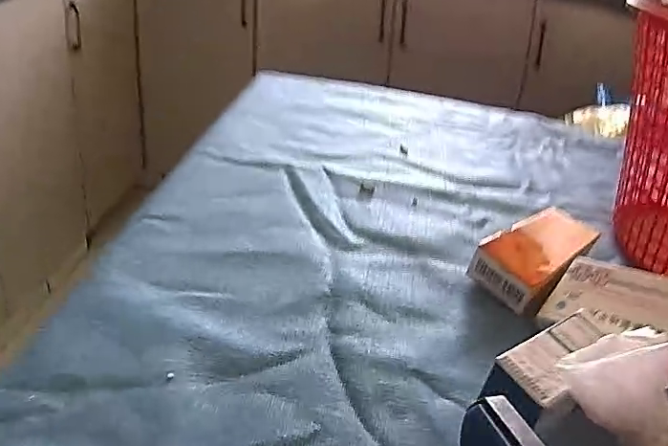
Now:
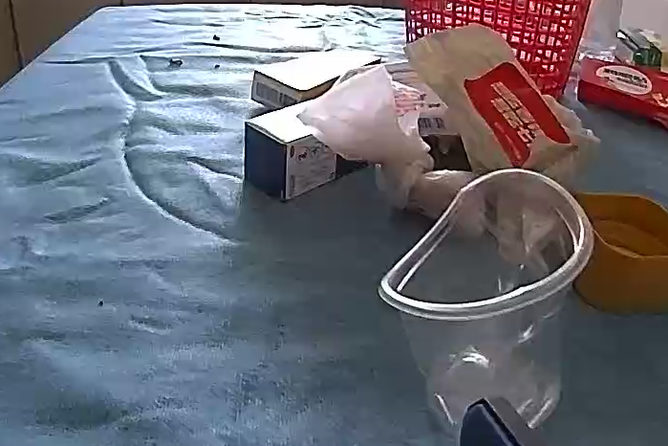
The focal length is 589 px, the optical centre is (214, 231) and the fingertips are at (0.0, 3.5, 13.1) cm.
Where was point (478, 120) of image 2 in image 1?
out of view
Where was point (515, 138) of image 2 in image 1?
out of view
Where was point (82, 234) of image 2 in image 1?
out of view
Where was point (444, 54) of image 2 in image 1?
out of view
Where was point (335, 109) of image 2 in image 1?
[604, 380]
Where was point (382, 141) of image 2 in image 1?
[640, 415]
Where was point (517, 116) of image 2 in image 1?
out of view
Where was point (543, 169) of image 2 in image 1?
out of view
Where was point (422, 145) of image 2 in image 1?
out of view
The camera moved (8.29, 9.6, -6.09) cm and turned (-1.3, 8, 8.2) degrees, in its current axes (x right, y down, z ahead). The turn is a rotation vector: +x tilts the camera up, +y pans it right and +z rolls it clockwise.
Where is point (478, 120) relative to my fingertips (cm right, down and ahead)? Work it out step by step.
In image 1: out of view, so can't triangulate
Depth by eye ≈ 27.2 cm
Right of the camera ≈ 13.3 cm
Down from the camera ≈ -5.6 cm
Offset = (right, down, depth) − fingertips = (13.3, -5.6, 27.2) − (0.0, 3.5, 13.1) = (13.3, -9.1, 14.1) cm
Between the fingers? no
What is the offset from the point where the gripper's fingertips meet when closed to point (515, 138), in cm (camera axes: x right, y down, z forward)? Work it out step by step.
In image 1: out of view, so can't triangulate
Depth by eye ≈ 26.6 cm
Right of the camera ≈ 15.1 cm
Down from the camera ≈ -4.7 cm
Offset = (right, down, depth) − fingertips = (15.1, -4.7, 26.6) − (0.0, 3.5, 13.1) = (15.1, -8.2, 13.5) cm
Between the fingers? no
